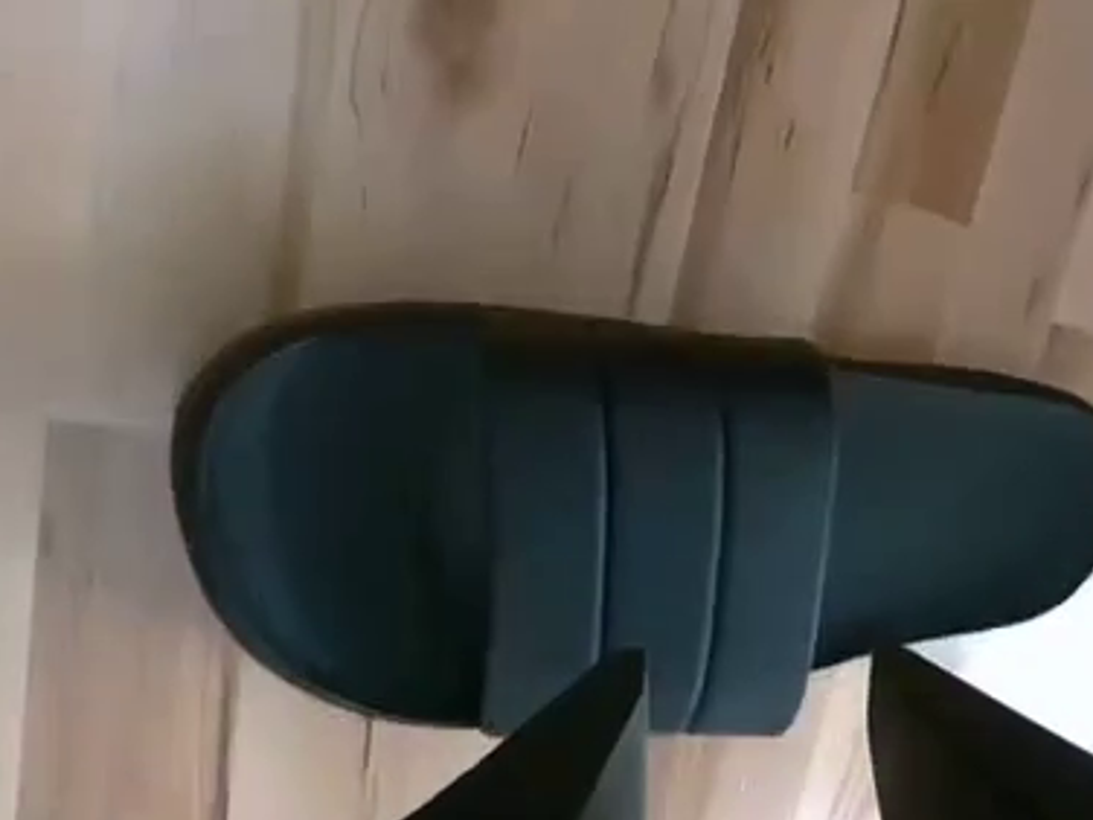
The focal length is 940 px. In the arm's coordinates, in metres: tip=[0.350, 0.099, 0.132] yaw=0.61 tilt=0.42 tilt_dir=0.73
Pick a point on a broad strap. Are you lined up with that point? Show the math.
Broad strap: at (661, 425)
Going straight down, the gripper lands at: (548, 489)
Error right in the image ~ 0.023 m
Error up in the image ~ 0.012 m
Image right, in the arm's axes = (cos(yaw), sin(yaw)) = (cos(0.61), sin(0.61)) = (0.820, 0.573)
Image up, in the arm's axes = (-sin(yaw), cos(yaw)) = (-0.573, 0.820)
Move = error right * image right + error up * image up = 0.023 * (0.820, 0.573) + 0.012 * (-0.573, 0.820) = (0.012, 0.023) m
Goal = tip + move = (0.350, 0.099) + (0.012, 0.023) = (0.362, 0.122) m
Length of the move = sqrt(0.012**2 + 0.023**2) = 0.026 m
Lined up (within 0.02 m)? 0.026 >= 0.02, so no
